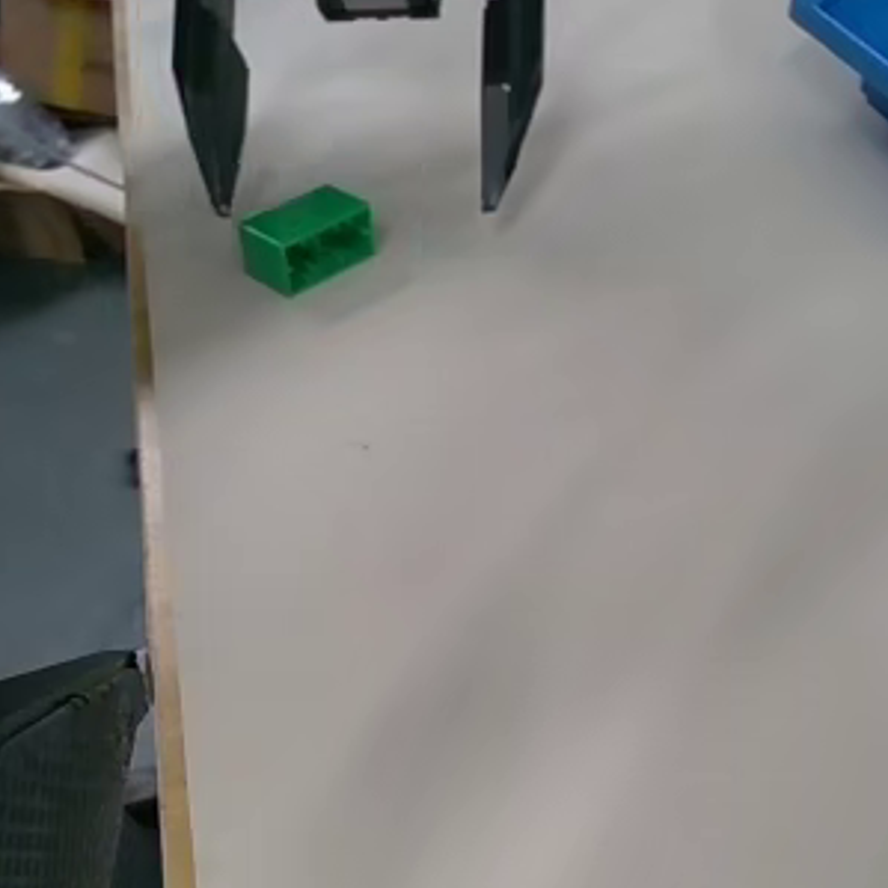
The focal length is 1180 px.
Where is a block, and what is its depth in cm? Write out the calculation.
Location: (310, 236)
Opposite edges: (244, 267), (373, 214)
Size in pixels = sqrt((373 - 244)^2 + (267 - 214)^2) = 139 px
True size ≈ 3.7 cm
Depth = focal length * true size / size in pixels = 1180 * 3.7 / 139 = 31.4 cm
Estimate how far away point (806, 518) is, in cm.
24.3
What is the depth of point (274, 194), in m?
0.34
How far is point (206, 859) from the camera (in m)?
0.19
